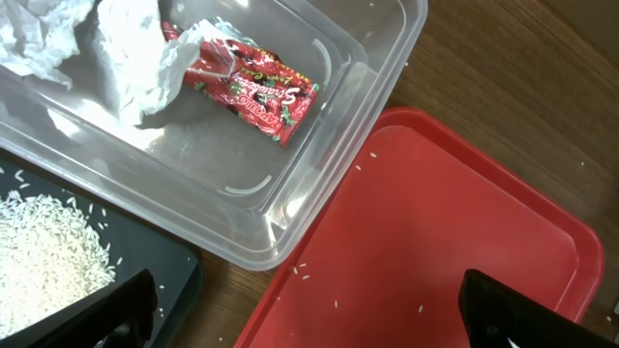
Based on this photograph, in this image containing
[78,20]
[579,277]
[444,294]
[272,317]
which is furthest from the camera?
[579,277]

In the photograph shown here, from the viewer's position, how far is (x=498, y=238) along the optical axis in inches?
12.15

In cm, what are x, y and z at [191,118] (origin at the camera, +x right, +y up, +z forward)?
(-9.5, 4.5, 24.9)

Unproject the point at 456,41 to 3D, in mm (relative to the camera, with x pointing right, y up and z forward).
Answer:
(136, 126, 292)

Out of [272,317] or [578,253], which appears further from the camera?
[578,253]

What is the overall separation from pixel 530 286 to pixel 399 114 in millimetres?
229

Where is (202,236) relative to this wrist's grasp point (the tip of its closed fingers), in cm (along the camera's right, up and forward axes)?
(-5.5, 0.2, 6.8)

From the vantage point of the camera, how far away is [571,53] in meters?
0.316

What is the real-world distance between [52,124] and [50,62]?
46 millimetres

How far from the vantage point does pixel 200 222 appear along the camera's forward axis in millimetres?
253

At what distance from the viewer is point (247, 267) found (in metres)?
0.162

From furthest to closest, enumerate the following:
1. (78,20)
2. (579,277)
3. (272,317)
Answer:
(579,277) > (272,317) > (78,20)

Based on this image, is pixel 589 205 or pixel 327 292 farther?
pixel 589 205

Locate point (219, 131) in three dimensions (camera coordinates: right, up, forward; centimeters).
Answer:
(-7.4, 3.5, 25.4)

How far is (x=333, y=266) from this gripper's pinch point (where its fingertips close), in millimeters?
191

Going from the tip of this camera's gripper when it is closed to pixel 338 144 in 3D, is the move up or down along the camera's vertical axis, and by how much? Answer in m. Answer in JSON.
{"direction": "up", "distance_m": 0.051}

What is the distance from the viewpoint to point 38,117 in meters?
0.229

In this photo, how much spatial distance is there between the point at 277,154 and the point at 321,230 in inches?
3.03

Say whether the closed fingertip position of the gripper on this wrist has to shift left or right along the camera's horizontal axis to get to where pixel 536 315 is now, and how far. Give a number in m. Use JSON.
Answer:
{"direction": "right", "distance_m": 0.049}

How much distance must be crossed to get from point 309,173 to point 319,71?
0.086 m

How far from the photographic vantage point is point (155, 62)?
216 mm

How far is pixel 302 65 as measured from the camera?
260mm

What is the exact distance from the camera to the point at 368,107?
0.559 ft

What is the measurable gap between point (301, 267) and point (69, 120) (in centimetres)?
21.7

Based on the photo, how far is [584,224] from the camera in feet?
1.020

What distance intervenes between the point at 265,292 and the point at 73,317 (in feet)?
0.704
